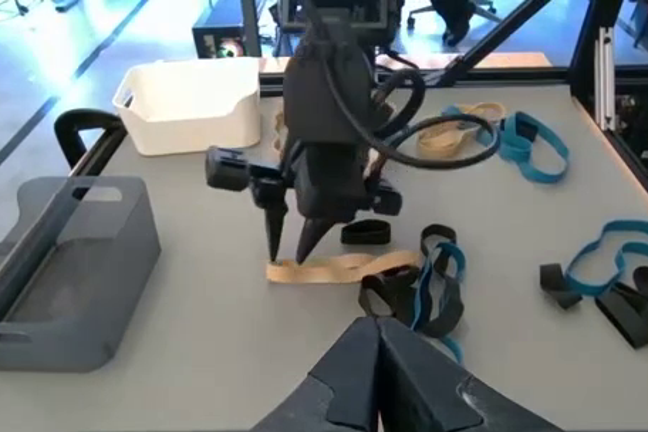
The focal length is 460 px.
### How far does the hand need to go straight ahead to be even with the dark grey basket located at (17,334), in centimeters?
22.0 cm.

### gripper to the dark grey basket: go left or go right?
Left.

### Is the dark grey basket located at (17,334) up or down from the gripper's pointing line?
Down.

